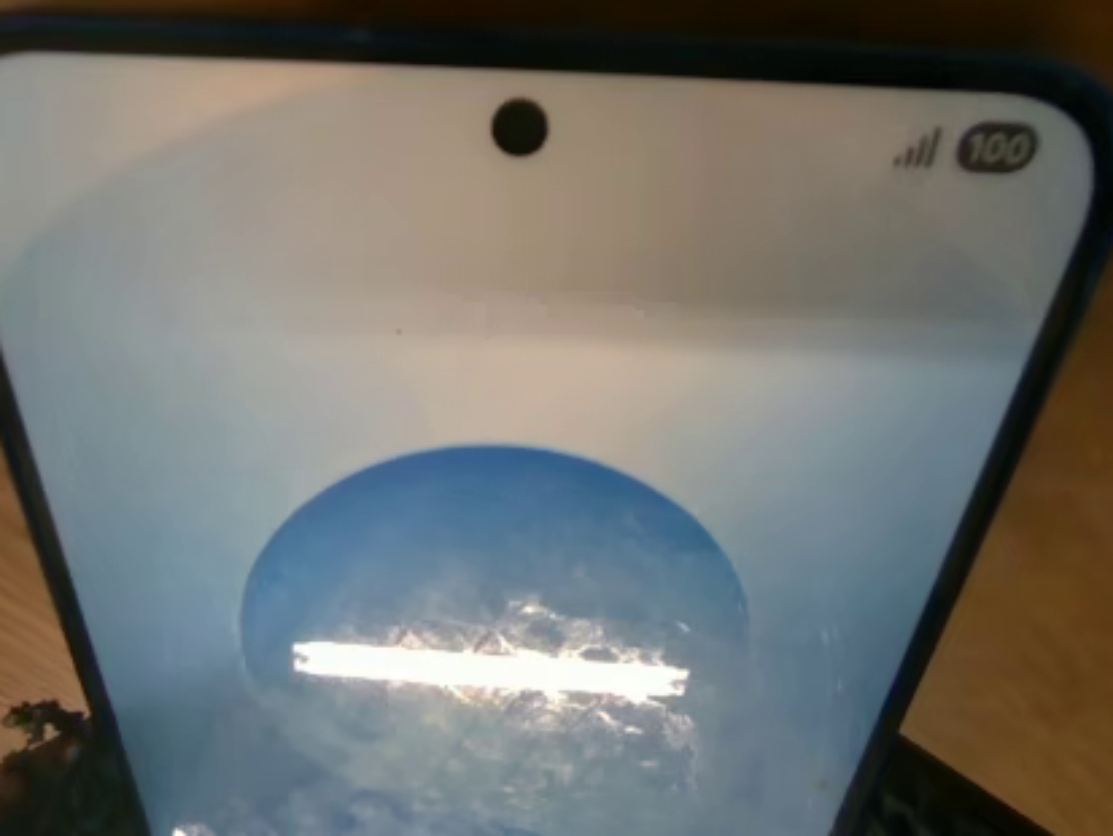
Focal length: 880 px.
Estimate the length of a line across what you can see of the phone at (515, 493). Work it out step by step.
Actual size ~ 7.5 cm
Opposite edges: (13, 472), (990, 513)
Apparent size = sqrt((990 - 13)**2 + (513 - 472)**2) = 978 px
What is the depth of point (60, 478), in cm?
6.6
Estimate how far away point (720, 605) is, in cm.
7.3
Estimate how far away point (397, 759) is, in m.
0.081
